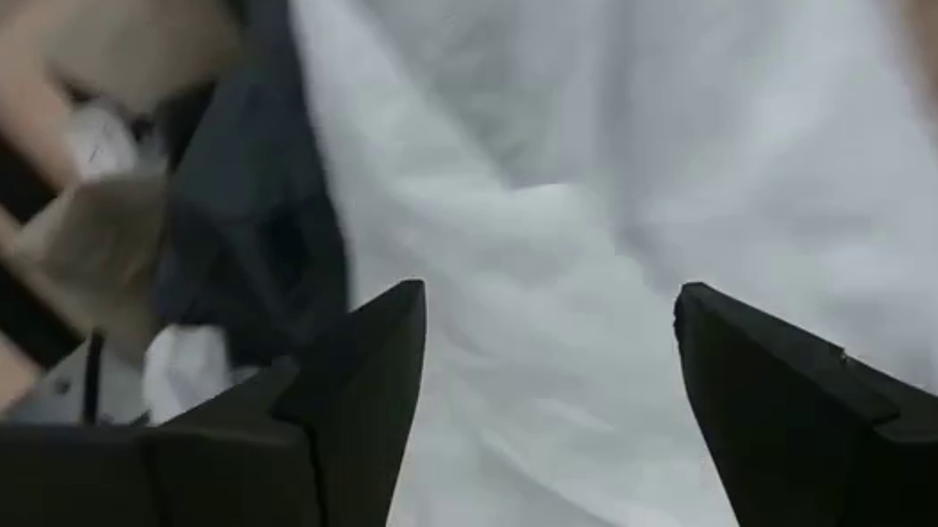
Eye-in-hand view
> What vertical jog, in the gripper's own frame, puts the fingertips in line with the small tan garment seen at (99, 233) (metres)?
Down by 0.058 m
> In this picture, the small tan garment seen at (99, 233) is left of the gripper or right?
Left
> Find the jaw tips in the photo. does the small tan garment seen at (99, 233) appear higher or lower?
Higher
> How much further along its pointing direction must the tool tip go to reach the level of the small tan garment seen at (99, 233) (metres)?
~0.180 m
